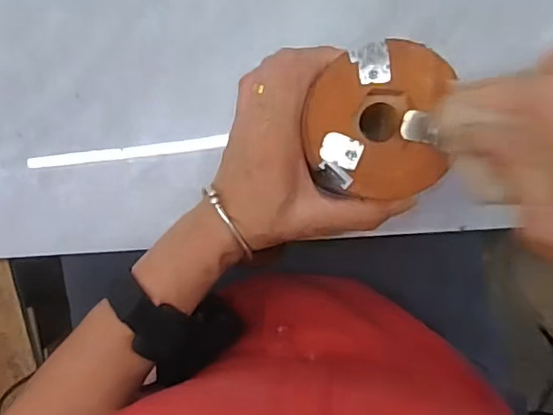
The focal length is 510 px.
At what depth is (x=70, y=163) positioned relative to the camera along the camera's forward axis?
0.363 m

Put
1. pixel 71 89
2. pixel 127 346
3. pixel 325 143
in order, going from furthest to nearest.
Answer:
1. pixel 71 89
2. pixel 127 346
3. pixel 325 143

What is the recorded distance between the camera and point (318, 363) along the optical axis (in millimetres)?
286

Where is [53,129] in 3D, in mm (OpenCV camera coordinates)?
(-164, -57, 359)

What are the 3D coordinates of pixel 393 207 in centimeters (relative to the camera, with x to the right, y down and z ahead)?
(6.5, 0.1, 30.5)

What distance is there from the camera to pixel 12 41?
0.354 m

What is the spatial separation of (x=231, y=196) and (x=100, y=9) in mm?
174

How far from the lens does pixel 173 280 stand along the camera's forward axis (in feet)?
1.012

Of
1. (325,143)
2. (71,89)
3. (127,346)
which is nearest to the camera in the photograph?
(325,143)

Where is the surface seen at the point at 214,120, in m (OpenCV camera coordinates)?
(-0.046, -0.063, 0.369)

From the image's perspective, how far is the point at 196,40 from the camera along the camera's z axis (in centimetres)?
36.5

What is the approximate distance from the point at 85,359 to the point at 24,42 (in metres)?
0.231

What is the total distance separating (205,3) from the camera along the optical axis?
1.192 ft

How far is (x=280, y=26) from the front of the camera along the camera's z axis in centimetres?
36.9

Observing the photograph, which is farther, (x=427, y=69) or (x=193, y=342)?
(x=193, y=342)

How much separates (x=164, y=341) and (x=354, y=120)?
17.4 cm

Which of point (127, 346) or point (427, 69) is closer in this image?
point (427, 69)

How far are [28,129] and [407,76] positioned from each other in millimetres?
262

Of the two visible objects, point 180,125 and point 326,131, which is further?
point 180,125

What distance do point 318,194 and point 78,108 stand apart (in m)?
0.189

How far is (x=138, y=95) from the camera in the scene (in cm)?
36.4

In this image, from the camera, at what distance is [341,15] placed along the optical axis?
0.367 m

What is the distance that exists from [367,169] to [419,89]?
4.6 cm
